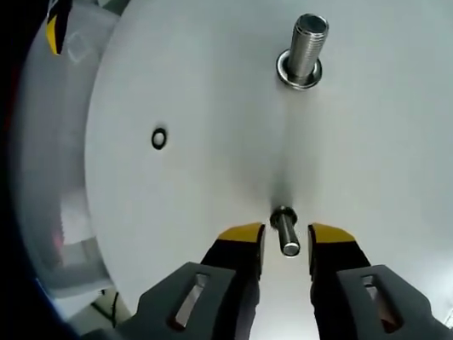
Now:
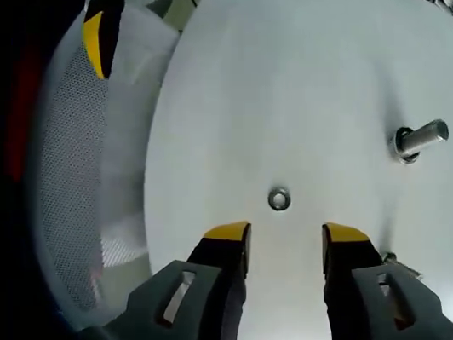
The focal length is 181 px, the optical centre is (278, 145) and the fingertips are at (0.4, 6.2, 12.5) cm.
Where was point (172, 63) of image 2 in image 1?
[110, 45]
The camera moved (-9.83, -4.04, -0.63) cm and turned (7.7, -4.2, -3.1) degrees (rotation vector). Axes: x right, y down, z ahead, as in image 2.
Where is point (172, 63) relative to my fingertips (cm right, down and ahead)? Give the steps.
Match in image 1: (110, 45)
Lens distortion: too large to triangulate
Depth by eye ≈ 19.9 cm
Right of the camera ≈ -14.7 cm
Down from the camera ≈ -11.4 cm
Offset = (right, down, depth) - fingertips = (-14.7, -11.4, 19.9) - (0.4, 6.2, 12.5) = (-15.1, -17.6, 7.4) cm
Between the fingers? no
